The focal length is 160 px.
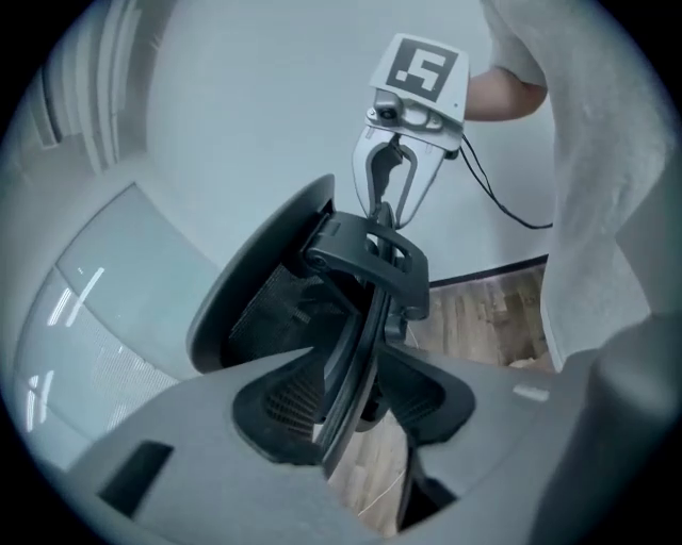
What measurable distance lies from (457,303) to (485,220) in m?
0.598

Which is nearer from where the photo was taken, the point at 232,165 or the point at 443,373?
the point at 443,373

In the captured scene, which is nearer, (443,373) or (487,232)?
(443,373)

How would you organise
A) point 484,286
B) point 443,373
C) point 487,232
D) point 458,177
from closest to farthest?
point 443,373 < point 458,177 < point 487,232 < point 484,286

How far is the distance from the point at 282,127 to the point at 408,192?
90.2 cm

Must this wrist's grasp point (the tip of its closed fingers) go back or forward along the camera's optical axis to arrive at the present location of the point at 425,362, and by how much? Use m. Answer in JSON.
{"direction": "back", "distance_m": 0.031}

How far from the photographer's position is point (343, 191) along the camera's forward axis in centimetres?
84.7

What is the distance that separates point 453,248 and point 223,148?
1.626 meters

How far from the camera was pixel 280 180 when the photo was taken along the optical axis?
2.852 feet

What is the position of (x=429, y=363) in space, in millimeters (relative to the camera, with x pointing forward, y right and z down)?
(76, 49, 51)

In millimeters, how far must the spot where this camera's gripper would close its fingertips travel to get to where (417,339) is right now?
1150

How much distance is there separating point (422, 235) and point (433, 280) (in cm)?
43.8

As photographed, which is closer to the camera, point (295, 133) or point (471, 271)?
point (295, 133)

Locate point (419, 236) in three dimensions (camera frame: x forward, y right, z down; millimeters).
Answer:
(928, 474, -217)

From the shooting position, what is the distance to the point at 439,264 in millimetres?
1034

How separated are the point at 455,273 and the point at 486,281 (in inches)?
9.79

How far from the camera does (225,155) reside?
78.1 centimetres

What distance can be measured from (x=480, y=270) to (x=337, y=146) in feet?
3.988

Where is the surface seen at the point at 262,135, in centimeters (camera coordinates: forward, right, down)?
(67.6, -44.2, -75.5)

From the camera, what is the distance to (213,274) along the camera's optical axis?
148.2cm

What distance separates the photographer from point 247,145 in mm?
723

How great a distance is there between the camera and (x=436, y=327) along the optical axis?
1.006 meters

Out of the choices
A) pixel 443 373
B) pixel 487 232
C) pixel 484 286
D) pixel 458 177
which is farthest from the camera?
pixel 484 286

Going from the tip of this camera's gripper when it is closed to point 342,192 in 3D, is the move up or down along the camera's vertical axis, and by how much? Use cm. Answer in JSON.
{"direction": "up", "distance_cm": 50.5}

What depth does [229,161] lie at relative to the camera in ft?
2.648

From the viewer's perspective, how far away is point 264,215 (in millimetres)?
1091

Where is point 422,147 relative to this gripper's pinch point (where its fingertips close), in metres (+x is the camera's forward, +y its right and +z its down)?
(0.034, 0.082, -0.195)
